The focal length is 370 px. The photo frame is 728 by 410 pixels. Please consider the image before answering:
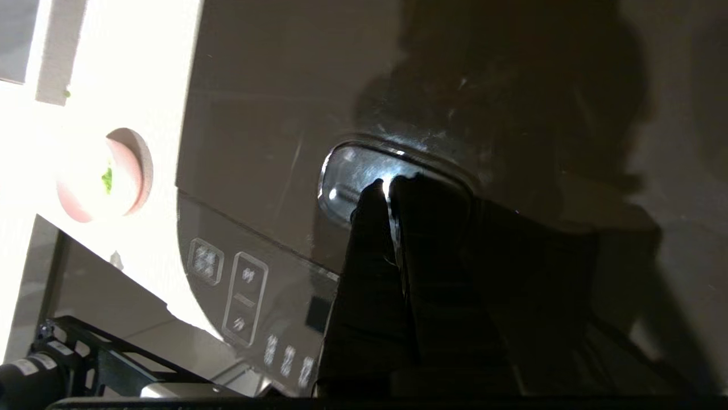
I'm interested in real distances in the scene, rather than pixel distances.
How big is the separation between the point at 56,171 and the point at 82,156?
105 mm

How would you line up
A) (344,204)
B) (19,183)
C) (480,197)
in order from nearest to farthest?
(480,197) → (344,204) → (19,183)

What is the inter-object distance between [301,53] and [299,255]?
0.286ft

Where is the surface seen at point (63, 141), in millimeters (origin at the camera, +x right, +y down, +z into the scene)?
(-450, -100, 548)

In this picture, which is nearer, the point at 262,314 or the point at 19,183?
the point at 262,314

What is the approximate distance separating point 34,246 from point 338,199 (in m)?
0.692

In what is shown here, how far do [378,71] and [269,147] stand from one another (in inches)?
2.36

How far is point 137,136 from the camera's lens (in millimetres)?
488

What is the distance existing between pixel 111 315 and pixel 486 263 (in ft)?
3.027

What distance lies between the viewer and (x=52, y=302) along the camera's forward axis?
26.29 inches

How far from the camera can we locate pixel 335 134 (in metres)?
0.151

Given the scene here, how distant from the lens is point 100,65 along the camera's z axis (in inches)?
20.15

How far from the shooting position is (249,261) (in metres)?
0.175

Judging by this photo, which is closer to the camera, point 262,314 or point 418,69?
point 418,69

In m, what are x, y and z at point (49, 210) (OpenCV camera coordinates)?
(-0.487, 0.005, 0.566)

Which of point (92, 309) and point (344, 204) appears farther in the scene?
point (92, 309)

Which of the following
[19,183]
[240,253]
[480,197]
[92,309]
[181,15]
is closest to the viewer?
[480,197]

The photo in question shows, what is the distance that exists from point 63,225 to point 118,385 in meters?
0.261

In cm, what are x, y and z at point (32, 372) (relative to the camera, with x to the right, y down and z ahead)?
(-41.6, 20.8, 46.1)

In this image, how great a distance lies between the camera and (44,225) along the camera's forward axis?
59.7 centimetres

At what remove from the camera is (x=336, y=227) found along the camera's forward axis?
15.3cm

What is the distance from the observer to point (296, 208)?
16.2 centimetres

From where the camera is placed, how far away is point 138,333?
2.824ft
